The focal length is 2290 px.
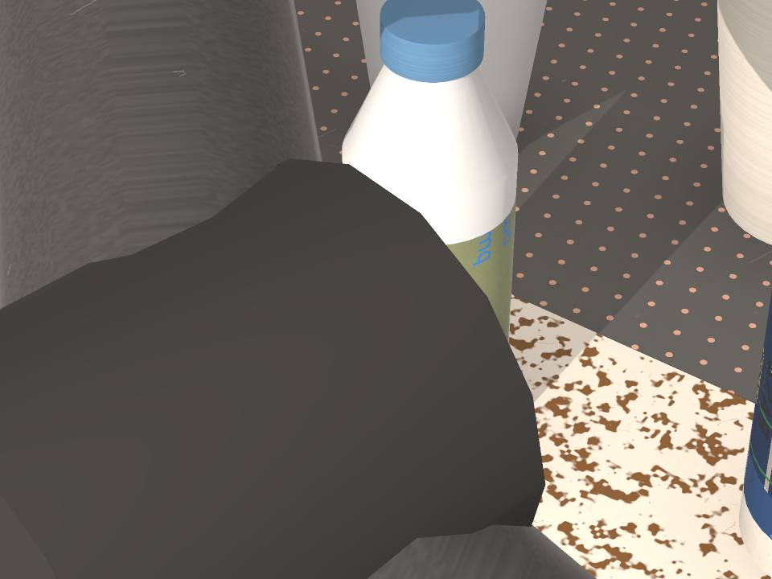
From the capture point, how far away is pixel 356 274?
0.378 m

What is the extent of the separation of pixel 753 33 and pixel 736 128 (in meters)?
0.048

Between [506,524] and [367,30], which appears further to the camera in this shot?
[367,30]

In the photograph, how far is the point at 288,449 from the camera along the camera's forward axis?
36.1 cm

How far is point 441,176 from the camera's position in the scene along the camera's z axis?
66.3 cm

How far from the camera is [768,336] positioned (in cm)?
66.5

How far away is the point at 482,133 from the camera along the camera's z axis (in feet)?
2.182

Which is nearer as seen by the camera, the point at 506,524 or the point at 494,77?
the point at 506,524

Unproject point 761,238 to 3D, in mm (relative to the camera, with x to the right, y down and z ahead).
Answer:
(135, -18, 826)

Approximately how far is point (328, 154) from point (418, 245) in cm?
48.3

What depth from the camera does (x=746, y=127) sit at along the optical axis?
797 millimetres

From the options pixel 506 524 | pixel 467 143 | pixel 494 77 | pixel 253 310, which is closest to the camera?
pixel 253 310

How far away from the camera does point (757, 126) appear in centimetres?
79.1

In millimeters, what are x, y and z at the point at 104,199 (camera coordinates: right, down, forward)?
(-49, -16, 398)

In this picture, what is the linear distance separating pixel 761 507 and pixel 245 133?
32.7 cm

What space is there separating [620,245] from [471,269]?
0.151m

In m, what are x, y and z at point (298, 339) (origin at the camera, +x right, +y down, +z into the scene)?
(-0.014, 0.008, 0.369)

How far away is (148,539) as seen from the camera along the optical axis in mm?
347

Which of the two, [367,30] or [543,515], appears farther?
[367,30]

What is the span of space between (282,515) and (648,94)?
1.837ft

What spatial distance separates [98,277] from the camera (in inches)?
15.02

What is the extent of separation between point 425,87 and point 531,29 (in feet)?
0.584

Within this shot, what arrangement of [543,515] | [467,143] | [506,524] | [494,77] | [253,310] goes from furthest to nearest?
[494,77]
[543,515]
[467,143]
[506,524]
[253,310]
